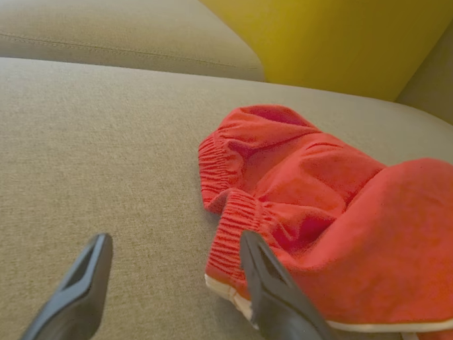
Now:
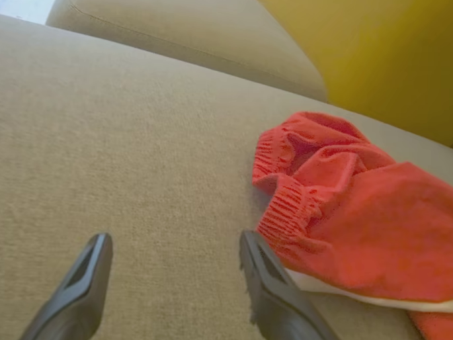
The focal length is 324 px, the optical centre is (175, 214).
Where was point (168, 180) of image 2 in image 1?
[74, 212]
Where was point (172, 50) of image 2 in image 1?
[93, 54]
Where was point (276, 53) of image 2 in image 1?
[204, 39]
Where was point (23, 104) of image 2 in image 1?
out of view
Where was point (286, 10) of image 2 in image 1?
out of view
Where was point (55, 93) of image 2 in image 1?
out of view
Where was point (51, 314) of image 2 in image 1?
on the gripper
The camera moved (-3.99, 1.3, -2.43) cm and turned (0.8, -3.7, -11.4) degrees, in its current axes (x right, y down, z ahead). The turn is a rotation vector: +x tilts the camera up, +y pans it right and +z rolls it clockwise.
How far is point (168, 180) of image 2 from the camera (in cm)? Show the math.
Match in image 1: (74, 212)
Lens distortion: small
Without the rotation = (74, 212) rotated by (-0.8, 3.7, 11.4) degrees = (98, 199)
Disparity in x = 98 - 168 = -70 px
Pixels from centre = 98 - 175 = -77 px
Depth = (focal length * move right - pixels from centre * move ahead) / disparity = (324 * (-3.99) - (-77) * (-2.43)) / (-70) = (-1292.76 - 187.11) / (-70) = -1479.87 / (-70) = 21.1 cm
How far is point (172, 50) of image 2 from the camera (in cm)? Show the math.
Match in image 1: (93, 54)
Lens distortion: small
Without the rotation = (93, 54) rotated by (-0.8, 3.7, 11.4) degrees = (147, 51)
Disparity in x = 147 - 172 = -25 px
Pixels from centre = 147 - 175 = -28 px
Depth = (focal length * move right - pixels from centre * move ahead) / disparity = (324 * (-3.99) - (-28) * (-2.43)) / (-25) = (-1292.76 - 68.04) / (-25) = -1360.8 / (-25) = 54.4 cm
